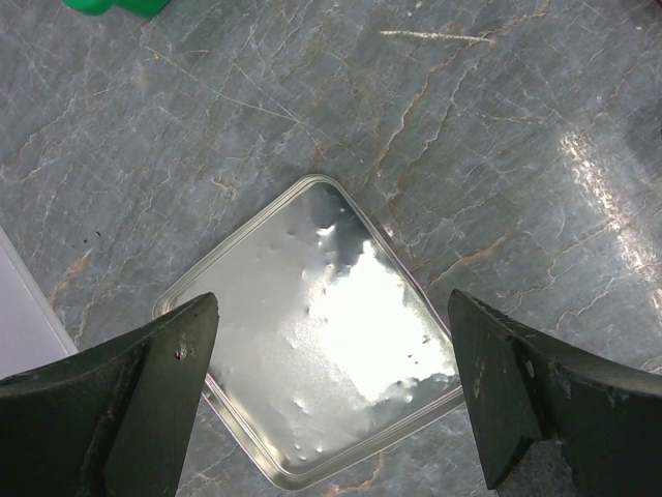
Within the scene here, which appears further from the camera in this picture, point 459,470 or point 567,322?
point 459,470

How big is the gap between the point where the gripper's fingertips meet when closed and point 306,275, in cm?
14.1

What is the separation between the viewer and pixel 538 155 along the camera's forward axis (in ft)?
0.799

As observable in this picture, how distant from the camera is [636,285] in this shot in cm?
24.4

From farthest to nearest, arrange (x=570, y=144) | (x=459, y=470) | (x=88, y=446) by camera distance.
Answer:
(x=459, y=470), (x=570, y=144), (x=88, y=446)

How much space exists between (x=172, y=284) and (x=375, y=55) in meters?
0.223

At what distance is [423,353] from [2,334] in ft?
1.238

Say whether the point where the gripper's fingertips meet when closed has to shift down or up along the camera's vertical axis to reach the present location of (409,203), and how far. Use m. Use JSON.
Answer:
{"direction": "up", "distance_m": 0.049}

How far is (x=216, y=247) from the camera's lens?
11.86 inches

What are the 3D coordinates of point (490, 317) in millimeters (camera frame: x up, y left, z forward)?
(-19, -43, 113)

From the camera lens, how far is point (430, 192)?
26.1 centimetres

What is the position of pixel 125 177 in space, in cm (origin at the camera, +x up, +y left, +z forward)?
(5.6, 16.3, 31.1)

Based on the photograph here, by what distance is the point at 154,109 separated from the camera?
0.295 metres

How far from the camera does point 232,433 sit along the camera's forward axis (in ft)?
1.078

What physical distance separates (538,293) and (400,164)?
4.75 inches

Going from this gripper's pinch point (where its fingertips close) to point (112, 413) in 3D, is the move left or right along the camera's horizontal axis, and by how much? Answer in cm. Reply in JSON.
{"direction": "left", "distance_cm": 4.3}

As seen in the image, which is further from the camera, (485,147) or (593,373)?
(485,147)

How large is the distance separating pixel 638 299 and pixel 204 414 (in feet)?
1.063

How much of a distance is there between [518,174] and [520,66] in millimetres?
63

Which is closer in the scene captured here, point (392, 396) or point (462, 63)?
point (462, 63)

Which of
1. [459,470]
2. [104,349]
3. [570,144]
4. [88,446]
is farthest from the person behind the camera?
[459,470]

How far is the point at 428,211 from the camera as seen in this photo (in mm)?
264

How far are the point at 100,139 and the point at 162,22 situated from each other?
3.92 inches

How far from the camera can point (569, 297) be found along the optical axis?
0.253m

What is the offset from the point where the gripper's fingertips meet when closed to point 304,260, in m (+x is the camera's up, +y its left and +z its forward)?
(0.011, 0.021, 0.138)

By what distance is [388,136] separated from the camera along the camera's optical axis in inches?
10.29

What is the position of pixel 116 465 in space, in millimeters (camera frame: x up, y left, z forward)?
(-43, 44, 81)
